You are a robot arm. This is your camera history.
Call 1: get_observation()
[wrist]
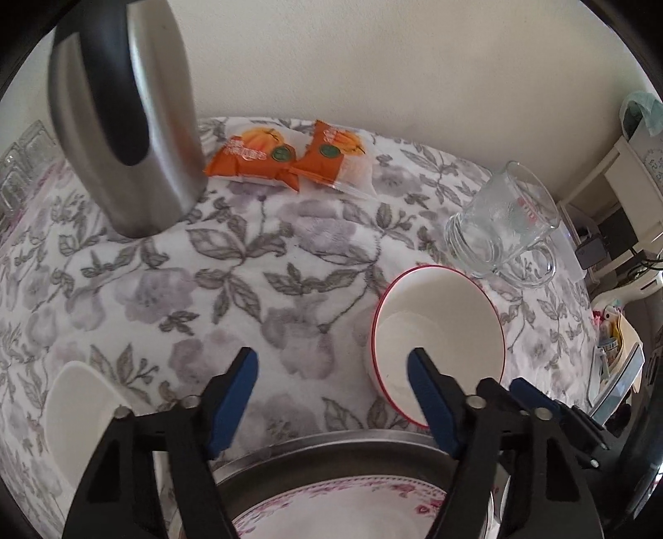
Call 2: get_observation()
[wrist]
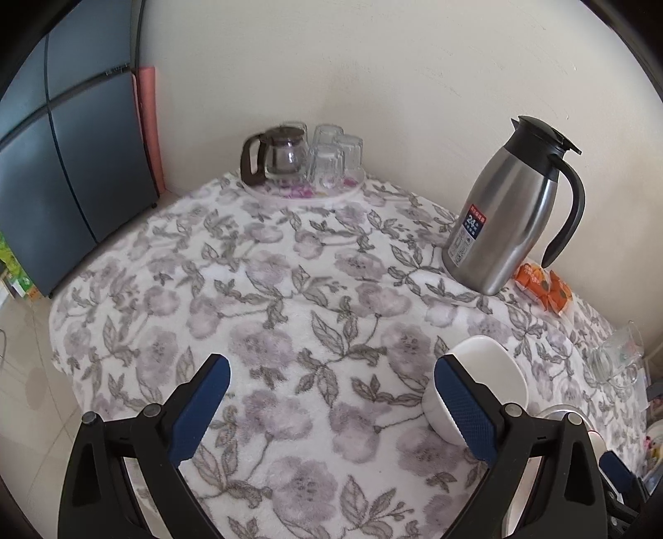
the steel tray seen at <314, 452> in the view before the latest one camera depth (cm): 11.7
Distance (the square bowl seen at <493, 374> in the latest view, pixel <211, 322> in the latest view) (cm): 33.3
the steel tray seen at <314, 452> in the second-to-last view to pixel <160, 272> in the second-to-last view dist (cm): 18.6
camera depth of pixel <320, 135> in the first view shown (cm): 23.7
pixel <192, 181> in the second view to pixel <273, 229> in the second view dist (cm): 92.2
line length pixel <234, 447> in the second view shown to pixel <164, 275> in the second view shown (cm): 25.7
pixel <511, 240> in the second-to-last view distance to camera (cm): 19.1
